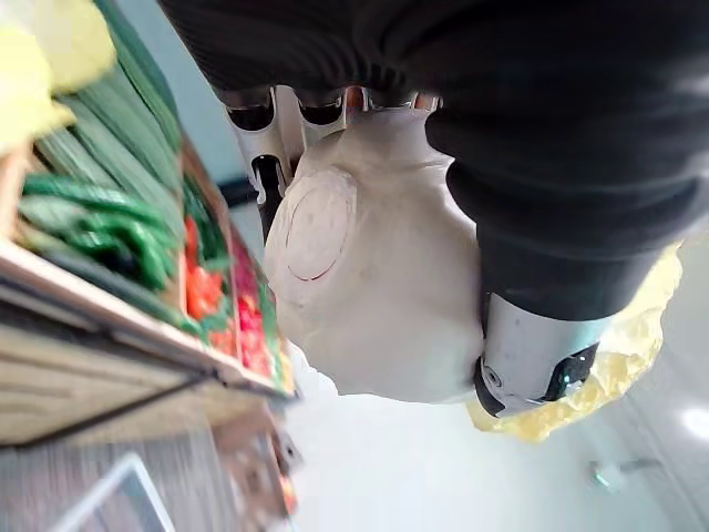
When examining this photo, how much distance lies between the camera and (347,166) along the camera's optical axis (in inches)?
3.96

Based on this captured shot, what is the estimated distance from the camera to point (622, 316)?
0.12m

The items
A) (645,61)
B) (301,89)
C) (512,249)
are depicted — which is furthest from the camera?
(301,89)

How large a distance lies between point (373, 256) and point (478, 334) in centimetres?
3.4

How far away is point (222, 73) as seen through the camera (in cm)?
8.7

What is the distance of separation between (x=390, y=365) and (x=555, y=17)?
0.259 feet

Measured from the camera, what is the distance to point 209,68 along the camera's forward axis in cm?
8.6

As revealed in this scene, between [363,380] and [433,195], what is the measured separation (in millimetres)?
56

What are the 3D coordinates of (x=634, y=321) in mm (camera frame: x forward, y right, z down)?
(132, 106, 18)

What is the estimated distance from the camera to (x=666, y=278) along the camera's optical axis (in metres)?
0.13

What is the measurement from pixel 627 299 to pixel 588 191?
0.107 feet

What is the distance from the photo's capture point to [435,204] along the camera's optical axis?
88mm

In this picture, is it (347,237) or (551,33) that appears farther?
(347,237)

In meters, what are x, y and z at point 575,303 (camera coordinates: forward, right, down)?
(0.069, 0.043, 0.005)

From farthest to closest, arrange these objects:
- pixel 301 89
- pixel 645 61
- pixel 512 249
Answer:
1. pixel 301 89
2. pixel 512 249
3. pixel 645 61

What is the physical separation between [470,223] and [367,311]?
0.04 meters

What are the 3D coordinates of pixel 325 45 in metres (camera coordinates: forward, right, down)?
(0.071, -0.008, -0.049)

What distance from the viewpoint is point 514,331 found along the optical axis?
0.264 feet

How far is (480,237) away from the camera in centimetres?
7.3

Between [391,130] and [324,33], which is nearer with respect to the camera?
[324,33]

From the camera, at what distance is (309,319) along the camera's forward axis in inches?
4.08

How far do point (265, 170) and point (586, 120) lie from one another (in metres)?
0.12

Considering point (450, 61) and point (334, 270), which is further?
point (334, 270)
